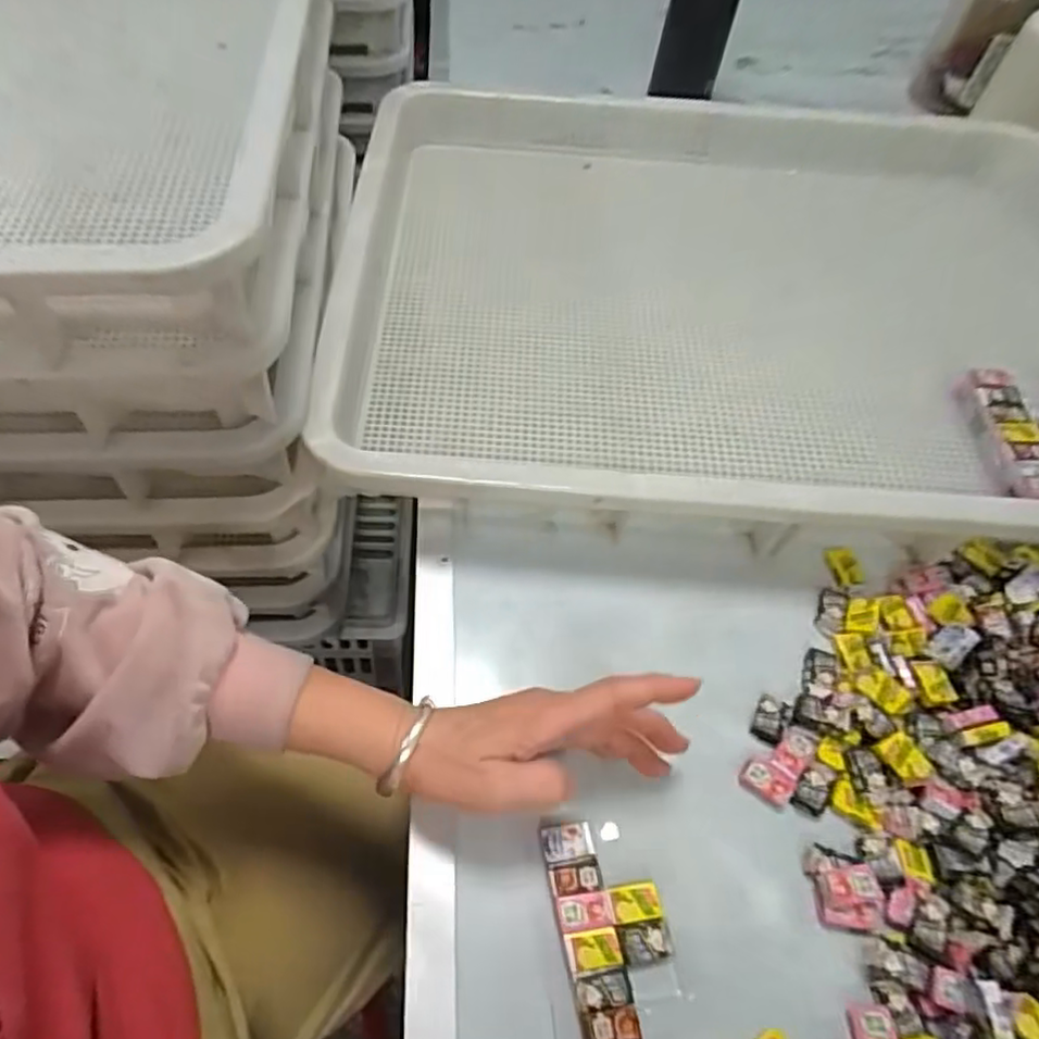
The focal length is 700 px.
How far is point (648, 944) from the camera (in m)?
0.344
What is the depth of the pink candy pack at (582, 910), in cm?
35.2
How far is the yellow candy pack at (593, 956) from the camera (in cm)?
34.3
